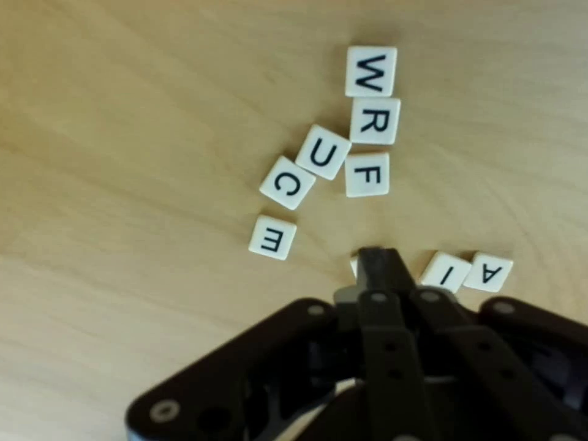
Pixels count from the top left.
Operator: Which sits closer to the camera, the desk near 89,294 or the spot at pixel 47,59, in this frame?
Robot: It's the spot at pixel 47,59.
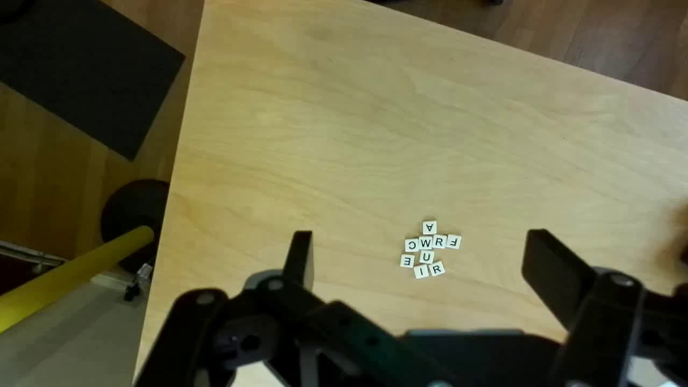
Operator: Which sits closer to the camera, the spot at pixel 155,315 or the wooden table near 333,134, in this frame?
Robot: It's the wooden table near 333,134.
